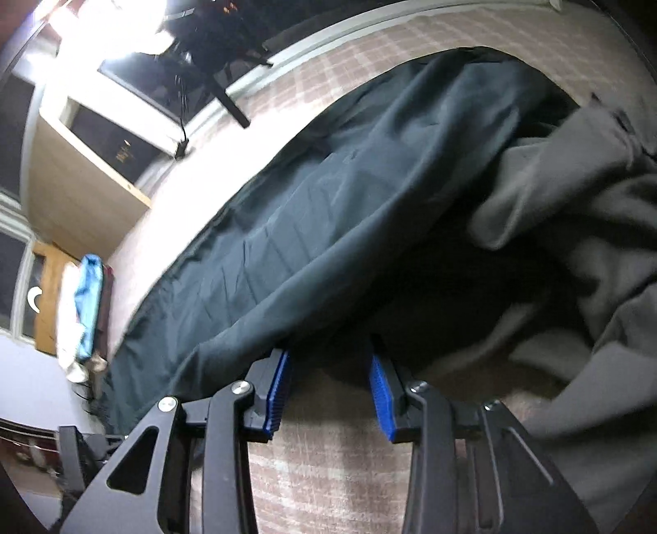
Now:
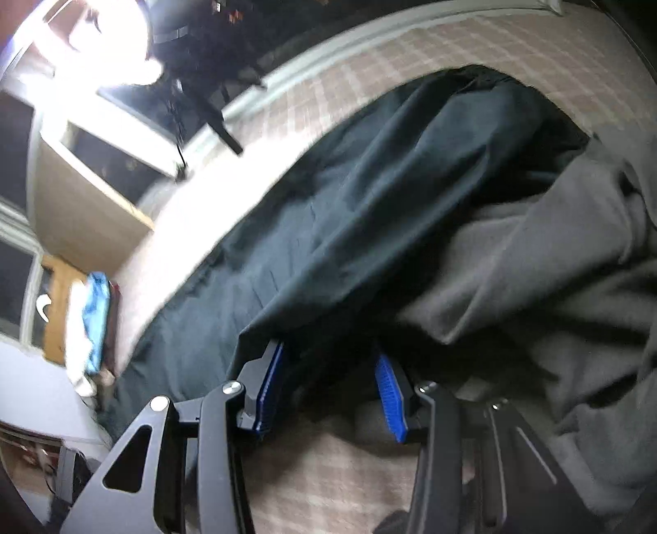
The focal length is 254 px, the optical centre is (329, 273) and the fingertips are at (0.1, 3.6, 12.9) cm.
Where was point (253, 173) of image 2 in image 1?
[260, 143]
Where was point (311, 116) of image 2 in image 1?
[320, 89]
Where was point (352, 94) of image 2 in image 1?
[362, 69]
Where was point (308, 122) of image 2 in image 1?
[318, 93]
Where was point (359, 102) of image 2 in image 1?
[370, 75]
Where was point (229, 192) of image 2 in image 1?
[234, 162]
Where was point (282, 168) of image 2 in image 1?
[291, 135]
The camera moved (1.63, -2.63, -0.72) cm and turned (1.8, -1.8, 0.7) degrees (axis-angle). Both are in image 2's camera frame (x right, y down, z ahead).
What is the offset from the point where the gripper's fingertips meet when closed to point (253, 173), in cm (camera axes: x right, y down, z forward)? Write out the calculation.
Match in image 1: (260, 143)
Lens distortion: too large to triangulate
Estimated depth ~ 28.1 cm
Right of the camera ~ -9.2 cm
Down from the camera ~ -12.1 cm
Offset = (right, down, depth) - fingertips = (-9.2, -12.1, 28.1) - (0.1, 3.6, 12.9) = (-9.3, -15.7, 15.2) cm
Between the fingers? no
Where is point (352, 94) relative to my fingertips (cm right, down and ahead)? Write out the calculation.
Match in image 1: (362, 69)
Lens distortion: too large to triangulate
Estimated depth ~ 23.7 cm
Right of the camera ~ 2.6 cm
Down from the camera ~ -20.6 cm
Offset = (right, down, depth) - fingertips = (2.6, -20.6, 23.7) - (0.1, 3.6, 12.9) = (2.5, -24.2, 10.8) cm
Between the fingers? no
